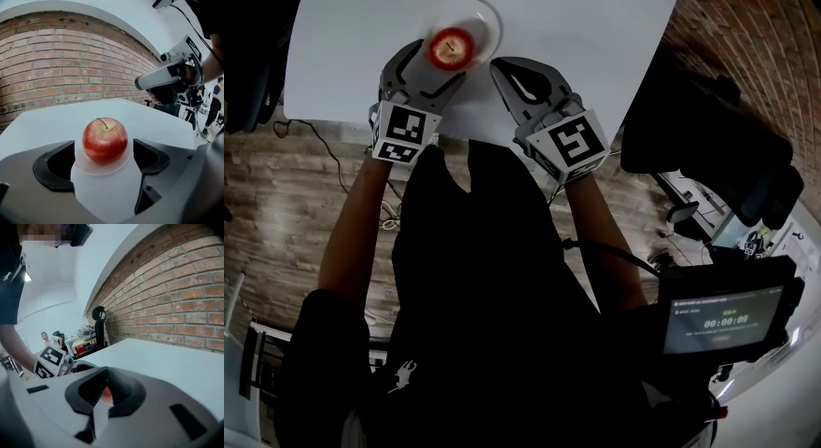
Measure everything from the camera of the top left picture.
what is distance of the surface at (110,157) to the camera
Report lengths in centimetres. Approximately 8.3 centimetres.
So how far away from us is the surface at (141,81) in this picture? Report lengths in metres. Approximately 0.113 metres.
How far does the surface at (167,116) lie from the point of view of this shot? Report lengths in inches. Approximately 12.5 inches.
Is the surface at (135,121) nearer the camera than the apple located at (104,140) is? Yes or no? No.
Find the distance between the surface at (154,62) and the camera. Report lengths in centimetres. Approximately 91.1 centimetres.
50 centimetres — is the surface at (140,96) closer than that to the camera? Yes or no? No.
